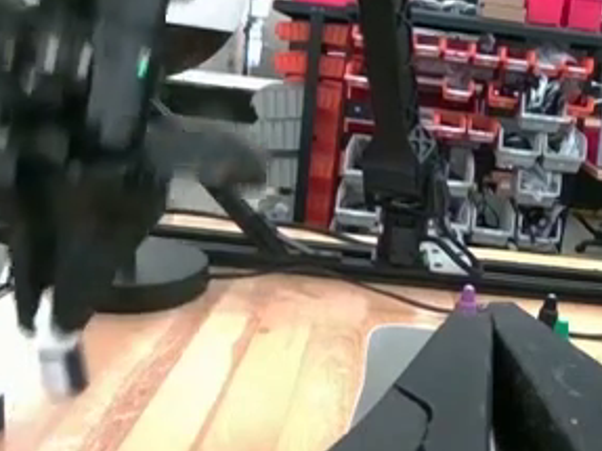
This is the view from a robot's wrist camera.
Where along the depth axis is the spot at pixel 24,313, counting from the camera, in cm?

Around 33.4 cm.

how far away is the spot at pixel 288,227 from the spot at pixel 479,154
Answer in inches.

The distance is about 57.9 in.

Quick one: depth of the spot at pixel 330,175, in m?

It's 2.601 m away.

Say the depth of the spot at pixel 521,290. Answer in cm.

Roughly 73.5 cm from the viewpoint.

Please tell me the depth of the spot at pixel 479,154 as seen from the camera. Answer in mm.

About 2240 mm from the camera.

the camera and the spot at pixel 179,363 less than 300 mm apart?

no

